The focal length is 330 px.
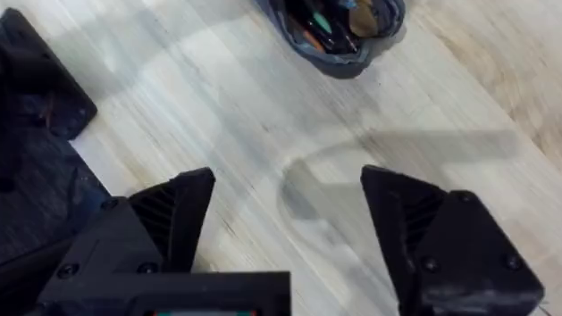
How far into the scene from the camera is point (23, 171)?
162.5 cm

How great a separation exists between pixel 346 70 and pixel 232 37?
14.6cm

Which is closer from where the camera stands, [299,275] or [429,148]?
[429,148]

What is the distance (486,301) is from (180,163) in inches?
15.57

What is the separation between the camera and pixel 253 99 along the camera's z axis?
15.90 inches

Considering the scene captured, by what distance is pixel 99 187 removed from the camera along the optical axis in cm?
153.9

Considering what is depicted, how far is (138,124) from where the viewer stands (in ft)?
1.467

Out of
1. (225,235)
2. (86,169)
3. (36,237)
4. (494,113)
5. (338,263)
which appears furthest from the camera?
(36,237)

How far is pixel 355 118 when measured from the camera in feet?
1.236

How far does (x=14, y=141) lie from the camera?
1612mm

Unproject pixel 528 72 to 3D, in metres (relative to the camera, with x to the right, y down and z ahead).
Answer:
(0.253, -0.088, 0.329)

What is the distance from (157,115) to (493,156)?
1.334 feet

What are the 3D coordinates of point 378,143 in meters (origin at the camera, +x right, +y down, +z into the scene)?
(0.112, -0.017, 0.374)

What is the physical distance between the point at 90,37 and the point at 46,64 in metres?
0.070

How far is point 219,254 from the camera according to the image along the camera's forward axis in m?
0.439

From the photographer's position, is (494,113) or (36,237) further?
(36,237)

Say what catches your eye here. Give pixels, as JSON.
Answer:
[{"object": "bag", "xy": [339, 63]}]

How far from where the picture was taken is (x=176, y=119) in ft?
1.418
